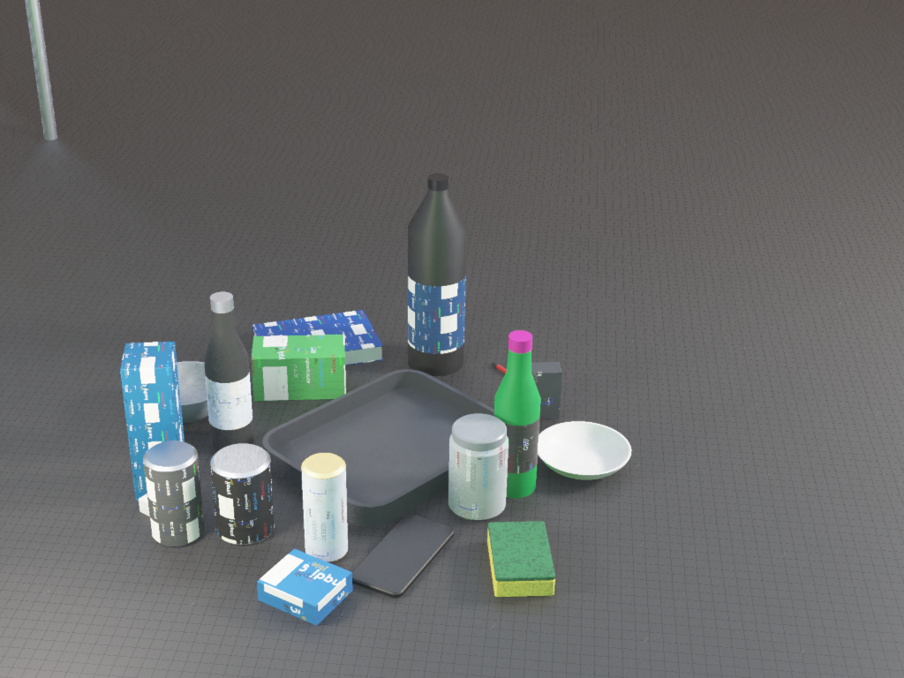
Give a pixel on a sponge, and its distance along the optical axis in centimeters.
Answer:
(520,559), 162.0 centimeters

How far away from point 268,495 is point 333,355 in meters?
0.343

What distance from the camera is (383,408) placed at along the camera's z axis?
6.454ft

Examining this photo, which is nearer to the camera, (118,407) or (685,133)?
(118,407)

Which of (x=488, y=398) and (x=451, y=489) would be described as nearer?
(x=451, y=489)

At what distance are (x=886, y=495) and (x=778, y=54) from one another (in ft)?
6.629

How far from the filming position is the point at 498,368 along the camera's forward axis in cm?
207.3

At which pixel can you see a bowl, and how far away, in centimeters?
[583,449], 187.9 centimeters

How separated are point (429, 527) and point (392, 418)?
0.273 meters

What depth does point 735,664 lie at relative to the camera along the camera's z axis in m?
1.511

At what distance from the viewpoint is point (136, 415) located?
5.568 ft

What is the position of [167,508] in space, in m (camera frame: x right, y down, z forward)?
(-0.351, 0.208, 1.643)

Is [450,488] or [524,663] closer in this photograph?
[524,663]

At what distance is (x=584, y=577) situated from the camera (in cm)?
164.0

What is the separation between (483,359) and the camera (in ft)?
6.901

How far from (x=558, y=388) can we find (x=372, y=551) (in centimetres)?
41.3

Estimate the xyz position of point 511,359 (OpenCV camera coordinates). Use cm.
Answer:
(7.6, 2.6, 170.1)

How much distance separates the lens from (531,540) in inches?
65.06

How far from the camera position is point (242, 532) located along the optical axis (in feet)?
5.476
